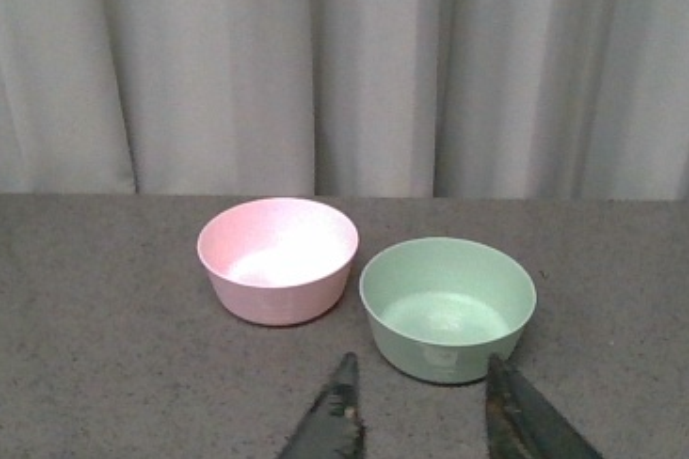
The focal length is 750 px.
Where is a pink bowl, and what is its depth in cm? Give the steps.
Location: (277, 256)
Endpoints: (200, 261), (351, 261)
Size in the image = 351 - 200 = 151 px
True size ≈ 11.4 cm
Depth = focal length · true size / size in the image = 750 · 11.4 / 151 = 56.6 cm
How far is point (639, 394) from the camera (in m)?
0.49
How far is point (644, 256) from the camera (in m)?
0.63
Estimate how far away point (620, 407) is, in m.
0.48
